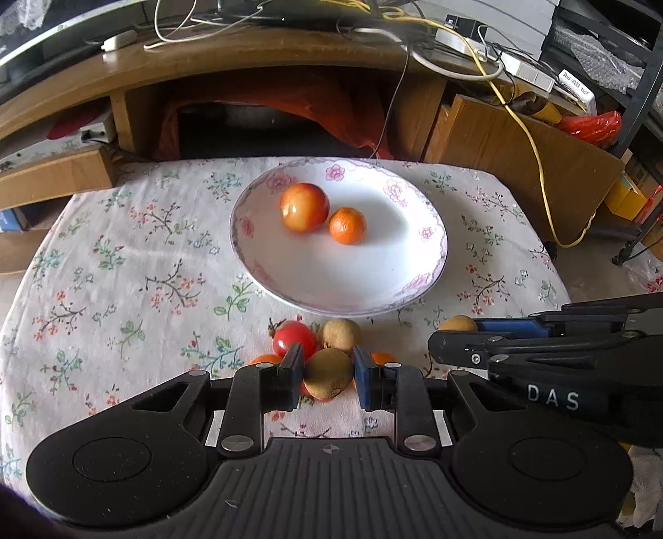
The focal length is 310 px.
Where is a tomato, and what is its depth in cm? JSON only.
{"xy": [291, 332], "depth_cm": 20.5}
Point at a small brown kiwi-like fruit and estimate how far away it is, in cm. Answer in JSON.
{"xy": [459, 322], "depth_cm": 16.6}
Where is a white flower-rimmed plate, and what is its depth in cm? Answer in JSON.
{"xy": [321, 275], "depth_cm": 25.2}
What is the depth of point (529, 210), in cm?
44.0
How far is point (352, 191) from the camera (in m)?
0.309
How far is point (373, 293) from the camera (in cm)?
24.5
